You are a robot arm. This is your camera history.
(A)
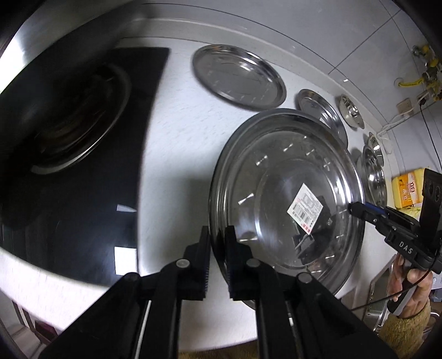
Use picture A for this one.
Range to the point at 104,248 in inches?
about 6.3 inches
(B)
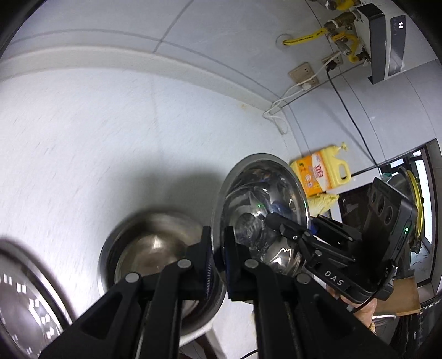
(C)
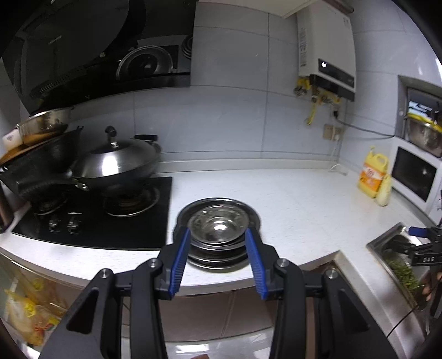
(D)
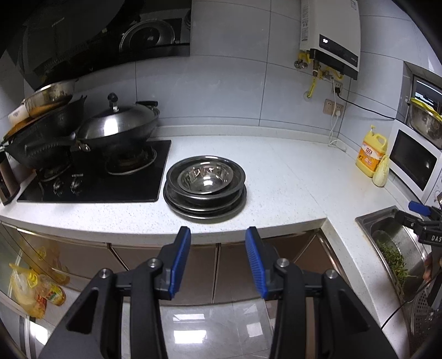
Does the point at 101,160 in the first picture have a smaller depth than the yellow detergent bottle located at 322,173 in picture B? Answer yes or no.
yes
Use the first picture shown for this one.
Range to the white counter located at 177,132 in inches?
about 8.8 inches
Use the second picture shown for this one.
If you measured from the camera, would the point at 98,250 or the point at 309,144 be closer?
the point at 98,250
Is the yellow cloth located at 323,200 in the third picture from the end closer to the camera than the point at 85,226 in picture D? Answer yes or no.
no
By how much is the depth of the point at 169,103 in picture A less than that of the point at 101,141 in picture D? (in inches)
5.3 inches
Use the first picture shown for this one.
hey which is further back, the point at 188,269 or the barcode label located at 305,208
the barcode label located at 305,208
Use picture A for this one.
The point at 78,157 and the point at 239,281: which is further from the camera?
the point at 78,157
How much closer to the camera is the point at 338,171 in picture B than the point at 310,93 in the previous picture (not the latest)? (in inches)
8.1 inches
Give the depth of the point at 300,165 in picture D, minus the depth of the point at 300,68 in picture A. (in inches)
10.5 inches
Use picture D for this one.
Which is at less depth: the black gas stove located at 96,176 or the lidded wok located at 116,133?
the lidded wok
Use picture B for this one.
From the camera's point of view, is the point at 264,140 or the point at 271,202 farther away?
the point at 264,140
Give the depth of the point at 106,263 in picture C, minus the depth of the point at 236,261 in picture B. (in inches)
8.3 inches
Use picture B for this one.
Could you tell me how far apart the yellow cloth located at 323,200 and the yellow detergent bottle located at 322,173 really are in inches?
about 3.9 inches
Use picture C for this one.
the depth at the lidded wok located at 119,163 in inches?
about 15.0 inches
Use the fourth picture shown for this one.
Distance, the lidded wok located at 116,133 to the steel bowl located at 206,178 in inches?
about 10.9 inches
